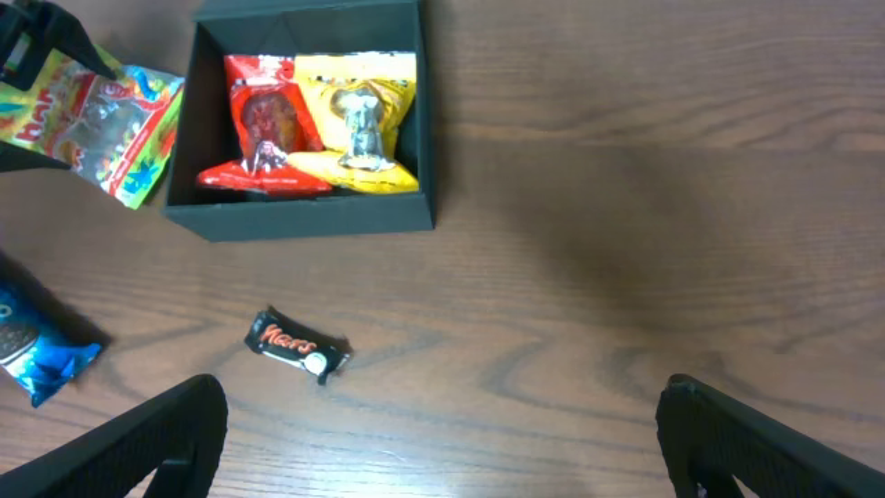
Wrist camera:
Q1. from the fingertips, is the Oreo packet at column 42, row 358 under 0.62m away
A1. yes

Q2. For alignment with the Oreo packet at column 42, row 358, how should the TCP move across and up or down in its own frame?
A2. left 0.309m, then down 0.151m

